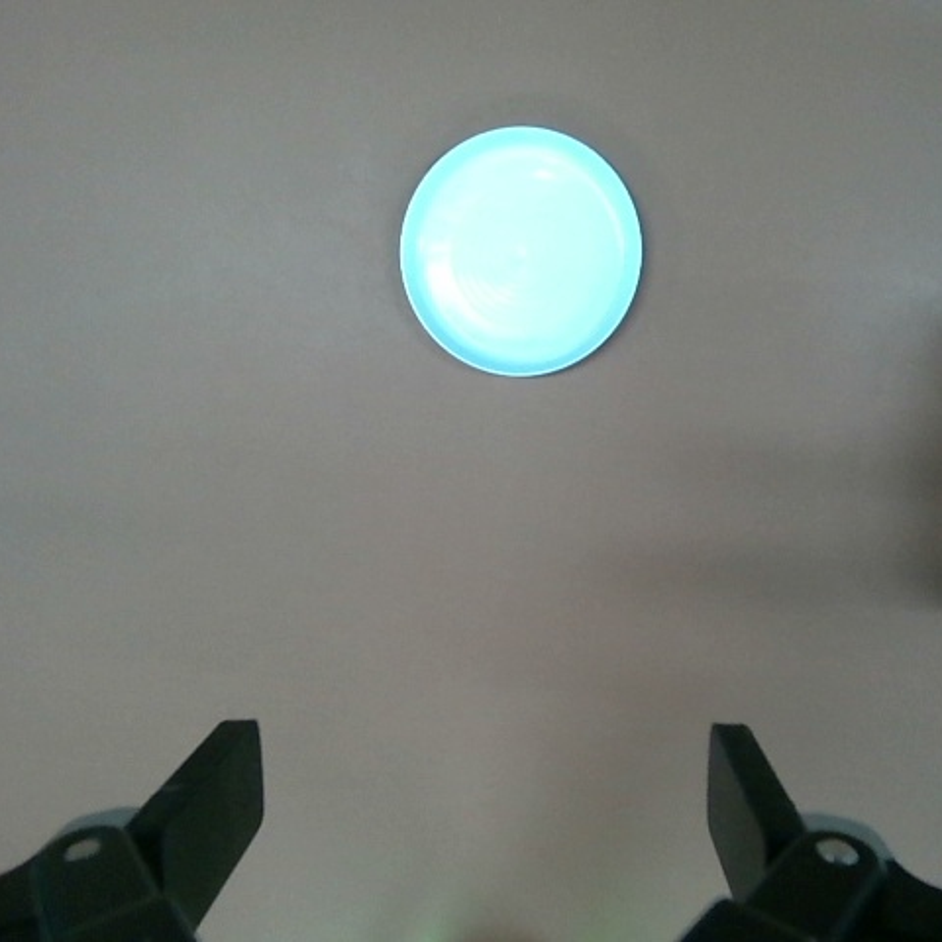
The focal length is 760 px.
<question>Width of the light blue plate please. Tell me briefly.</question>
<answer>Looks like 18.5cm.</answer>
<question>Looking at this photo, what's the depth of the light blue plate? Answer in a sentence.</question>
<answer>It's 59.2cm away.</answer>
